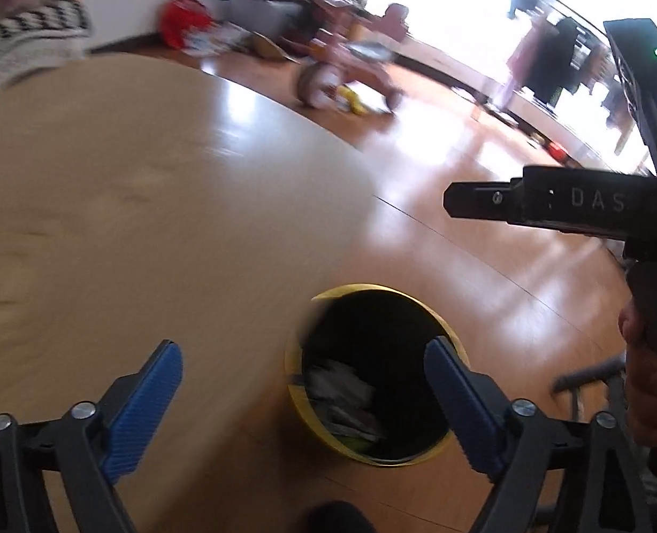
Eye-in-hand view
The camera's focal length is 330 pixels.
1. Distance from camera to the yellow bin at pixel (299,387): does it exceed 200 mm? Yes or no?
Yes.
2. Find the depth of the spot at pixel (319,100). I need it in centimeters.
It's about 130.3 cm away.
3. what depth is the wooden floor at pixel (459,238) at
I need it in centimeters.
104.4 cm from the camera.
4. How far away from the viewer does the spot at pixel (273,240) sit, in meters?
Roughly 0.201 m.
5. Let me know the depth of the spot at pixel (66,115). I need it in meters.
0.225 m from the camera.
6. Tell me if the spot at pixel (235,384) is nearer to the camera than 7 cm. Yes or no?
No.
